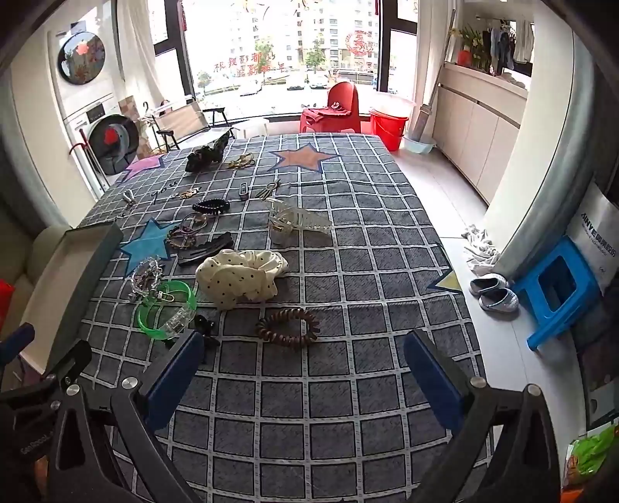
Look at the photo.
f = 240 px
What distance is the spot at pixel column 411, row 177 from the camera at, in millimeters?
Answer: ~1441 millimeters
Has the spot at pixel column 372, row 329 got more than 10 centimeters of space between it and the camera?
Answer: yes
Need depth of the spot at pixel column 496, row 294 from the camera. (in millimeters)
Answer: ~806 millimeters
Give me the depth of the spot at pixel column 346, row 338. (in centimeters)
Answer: ~22.1 centimeters
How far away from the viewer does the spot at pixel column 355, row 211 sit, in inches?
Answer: ~13.3 inches
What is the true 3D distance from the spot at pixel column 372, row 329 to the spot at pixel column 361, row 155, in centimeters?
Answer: ~39.1 centimeters
